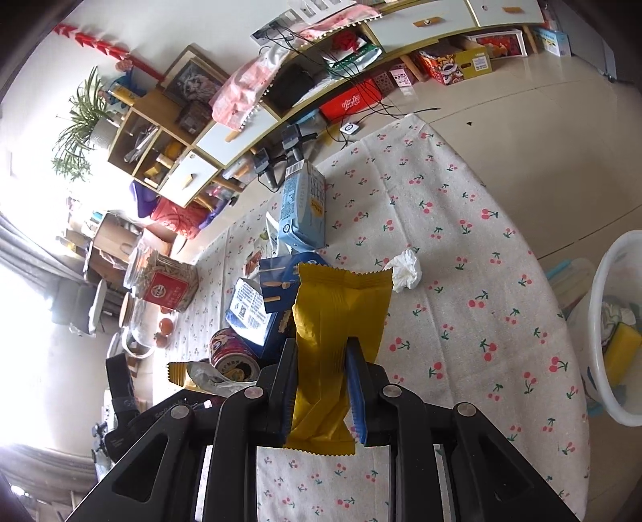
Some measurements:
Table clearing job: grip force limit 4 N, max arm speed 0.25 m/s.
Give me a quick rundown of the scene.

A black gripper is at a gold packet over a table with a patterned cloth, in a cluttered room. A can, a jar and assorted packages are also on the table. Behind it are wooden furniture with white drawers, a potted plant and a bright window.

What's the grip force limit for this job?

4 N

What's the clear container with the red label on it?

It's a transparent jar.

In this picture, how far from the camera is the yellow snack wrapper at x=337, y=317? Reply in plain English.

From where the picture was taken, the yellow snack wrapper at x=337, y=317 is about 0.120 metres away.

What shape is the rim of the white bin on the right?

Round

